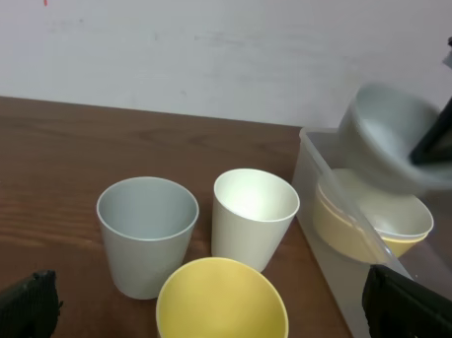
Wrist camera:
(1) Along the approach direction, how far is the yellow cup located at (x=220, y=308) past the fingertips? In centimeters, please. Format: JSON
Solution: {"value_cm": 8.9}
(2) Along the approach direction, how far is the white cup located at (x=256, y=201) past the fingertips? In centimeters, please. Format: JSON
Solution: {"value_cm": 20.5}
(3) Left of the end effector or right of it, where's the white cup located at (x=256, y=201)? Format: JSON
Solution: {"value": "right"}
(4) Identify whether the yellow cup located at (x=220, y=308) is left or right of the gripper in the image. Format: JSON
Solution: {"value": "right"}
